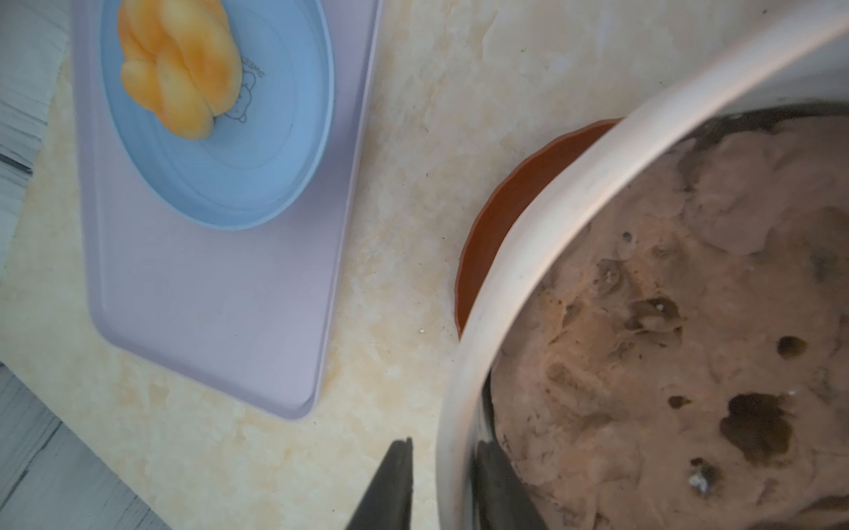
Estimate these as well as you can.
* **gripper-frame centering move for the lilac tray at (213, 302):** left 201 mm, then down 56 mm
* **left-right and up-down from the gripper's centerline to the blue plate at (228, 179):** left 162 mm, then up 46 mm
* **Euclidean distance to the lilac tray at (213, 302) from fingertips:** 270 mm
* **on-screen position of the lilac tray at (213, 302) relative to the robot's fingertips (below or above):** above
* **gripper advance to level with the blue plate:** 181 mm
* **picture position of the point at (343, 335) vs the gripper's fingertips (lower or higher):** higher
